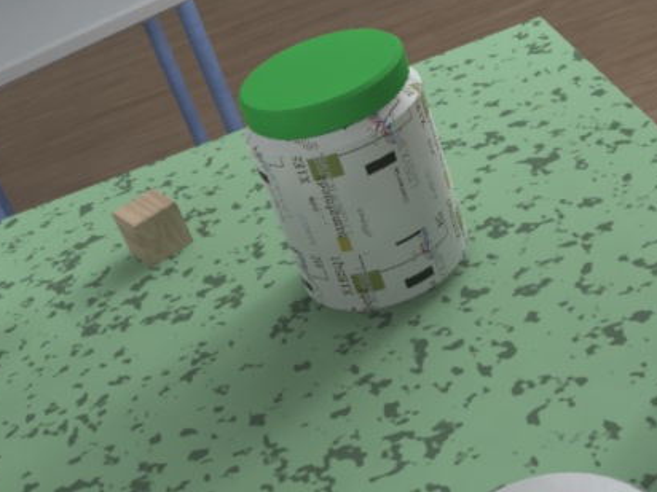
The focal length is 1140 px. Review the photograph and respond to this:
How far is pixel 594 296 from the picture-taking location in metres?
0.498

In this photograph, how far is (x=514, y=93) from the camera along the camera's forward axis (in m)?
0.680

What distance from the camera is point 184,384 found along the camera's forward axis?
0.541 meters

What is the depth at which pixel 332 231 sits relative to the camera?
51.1 cm

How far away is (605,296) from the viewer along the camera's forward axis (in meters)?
0.495

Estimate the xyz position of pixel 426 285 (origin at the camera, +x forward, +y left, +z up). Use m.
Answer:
(0.530, -0.046, -0.019)

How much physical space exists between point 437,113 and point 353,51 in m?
0.183

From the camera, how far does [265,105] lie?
49.6 centimetres

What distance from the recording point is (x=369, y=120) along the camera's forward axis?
48.9 cm

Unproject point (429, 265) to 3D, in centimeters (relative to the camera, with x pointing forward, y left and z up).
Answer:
(52.7, -4.7, -0.9)

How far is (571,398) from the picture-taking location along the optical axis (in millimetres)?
450

